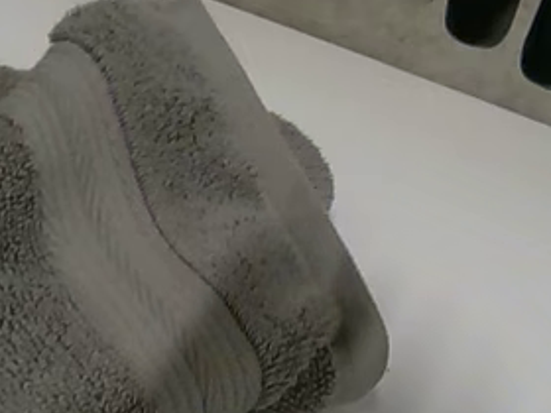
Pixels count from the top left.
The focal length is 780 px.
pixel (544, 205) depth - 0.533 meters
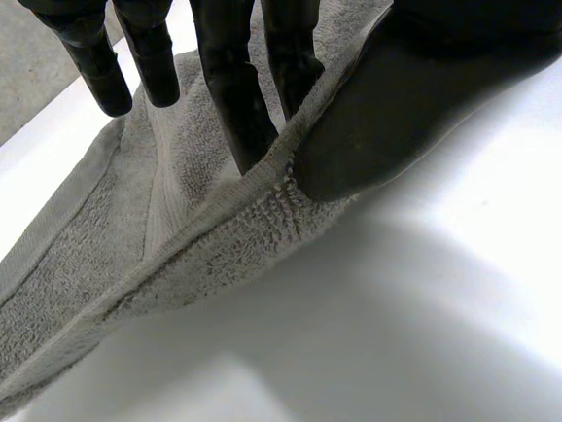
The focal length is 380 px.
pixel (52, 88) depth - 0.610 meters
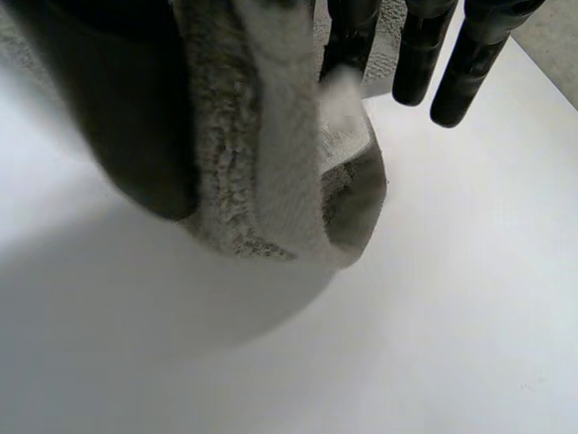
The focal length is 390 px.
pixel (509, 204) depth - 0.360 meters
